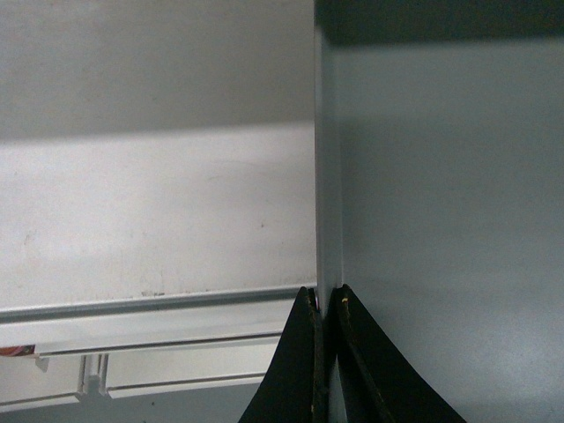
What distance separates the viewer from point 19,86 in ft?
0.938

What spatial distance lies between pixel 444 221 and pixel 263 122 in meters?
0.183

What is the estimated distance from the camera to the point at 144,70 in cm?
29.3

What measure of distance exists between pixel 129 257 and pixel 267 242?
86mm

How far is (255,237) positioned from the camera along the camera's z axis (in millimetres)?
227

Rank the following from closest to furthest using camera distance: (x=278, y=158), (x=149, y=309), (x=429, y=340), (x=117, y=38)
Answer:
1. (x=429, y=340)
2. (x=149, y=309)
3. (x=278, y=158)
4. (x=117, y=38)

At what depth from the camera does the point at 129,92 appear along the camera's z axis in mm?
283

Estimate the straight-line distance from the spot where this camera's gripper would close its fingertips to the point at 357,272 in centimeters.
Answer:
1.6

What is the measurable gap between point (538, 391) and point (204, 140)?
0.232 metres

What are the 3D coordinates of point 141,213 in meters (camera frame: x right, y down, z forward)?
(-0.098, -0.003, 0.234)

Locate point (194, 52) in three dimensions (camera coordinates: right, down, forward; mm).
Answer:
(-81, -140, 302)

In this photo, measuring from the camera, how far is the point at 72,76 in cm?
29.2

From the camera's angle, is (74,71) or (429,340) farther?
(74,71)

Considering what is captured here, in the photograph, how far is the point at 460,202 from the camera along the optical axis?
0.115 metres

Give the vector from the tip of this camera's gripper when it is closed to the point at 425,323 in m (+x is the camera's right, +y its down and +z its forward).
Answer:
(0.031, 0.009, 0.005)

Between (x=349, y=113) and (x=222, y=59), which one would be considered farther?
(x=222, y=59)

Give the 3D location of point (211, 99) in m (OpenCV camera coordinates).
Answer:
(-0.061, -0.092, 0.278)

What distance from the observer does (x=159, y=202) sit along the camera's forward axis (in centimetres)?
23.8

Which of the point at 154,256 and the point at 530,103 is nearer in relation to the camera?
the point at 530,103

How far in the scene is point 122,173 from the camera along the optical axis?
9.77 inches

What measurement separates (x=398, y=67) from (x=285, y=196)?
0.426 ft

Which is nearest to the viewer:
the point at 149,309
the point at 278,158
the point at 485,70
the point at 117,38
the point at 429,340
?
the point at 429,340

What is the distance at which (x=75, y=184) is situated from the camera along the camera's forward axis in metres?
0.245

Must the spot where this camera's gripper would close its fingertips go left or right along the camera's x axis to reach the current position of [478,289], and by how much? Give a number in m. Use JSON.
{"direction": "right", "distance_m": 0.048}

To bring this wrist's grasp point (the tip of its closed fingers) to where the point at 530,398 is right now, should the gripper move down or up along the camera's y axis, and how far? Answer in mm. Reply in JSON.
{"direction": "down", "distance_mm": 30}

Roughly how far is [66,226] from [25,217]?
0.030 meters

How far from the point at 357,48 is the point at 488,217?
0.234ft
